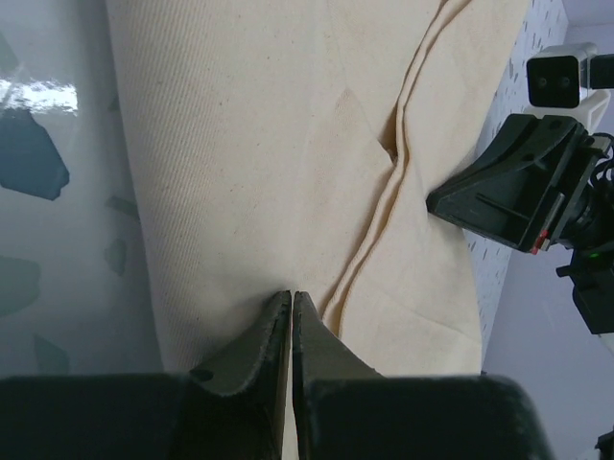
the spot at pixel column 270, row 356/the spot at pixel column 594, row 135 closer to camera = spot at pixel column 270, row 356
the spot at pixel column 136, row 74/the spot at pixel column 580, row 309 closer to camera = spot at pixel column 136, row 74
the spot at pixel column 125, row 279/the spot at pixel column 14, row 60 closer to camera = spot at pixel column 14, row 60
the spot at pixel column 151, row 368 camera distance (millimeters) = 109
